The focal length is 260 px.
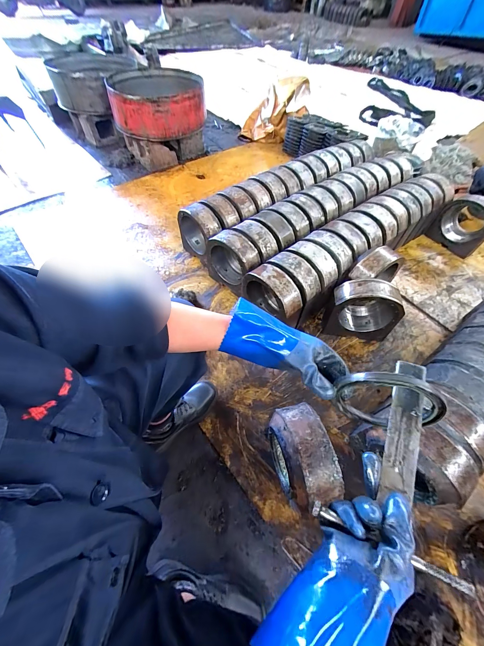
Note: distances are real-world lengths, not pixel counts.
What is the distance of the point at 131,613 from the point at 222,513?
1.340ft

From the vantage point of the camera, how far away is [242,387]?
35.20 inches

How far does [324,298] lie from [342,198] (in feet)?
1.590

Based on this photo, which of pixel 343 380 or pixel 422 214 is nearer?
pixel 343 380

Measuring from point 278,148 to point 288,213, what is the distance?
118.1 cm

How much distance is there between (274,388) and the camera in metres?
0.896

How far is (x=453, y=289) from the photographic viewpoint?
115.3 centimetres

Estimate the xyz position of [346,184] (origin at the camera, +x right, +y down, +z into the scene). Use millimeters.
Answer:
(482, -640, 1212)

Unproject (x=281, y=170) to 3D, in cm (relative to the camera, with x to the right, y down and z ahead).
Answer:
(19.1, -73.5, 126.3)

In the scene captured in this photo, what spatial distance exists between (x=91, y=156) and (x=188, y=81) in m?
0.790

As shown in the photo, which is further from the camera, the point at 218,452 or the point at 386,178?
the point at 386,178

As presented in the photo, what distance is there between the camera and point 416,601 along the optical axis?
1.873ft

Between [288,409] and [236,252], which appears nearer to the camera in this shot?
[288,409]

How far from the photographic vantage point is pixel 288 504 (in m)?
0.707

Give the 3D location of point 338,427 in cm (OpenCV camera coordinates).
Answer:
(30.6, 33.0, 82.8)

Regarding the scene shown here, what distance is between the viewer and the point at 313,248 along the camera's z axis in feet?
3.152

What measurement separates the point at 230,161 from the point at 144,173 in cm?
55.5

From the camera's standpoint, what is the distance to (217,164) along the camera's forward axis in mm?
1649

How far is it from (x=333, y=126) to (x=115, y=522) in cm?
204.3

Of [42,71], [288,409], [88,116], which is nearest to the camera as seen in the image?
[288,409]

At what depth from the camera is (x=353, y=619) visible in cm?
23.1

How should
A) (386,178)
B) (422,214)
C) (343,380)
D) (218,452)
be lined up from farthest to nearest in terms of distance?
(386,178), (422,214), (218,452), (343,380)

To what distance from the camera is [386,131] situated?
1695 mm
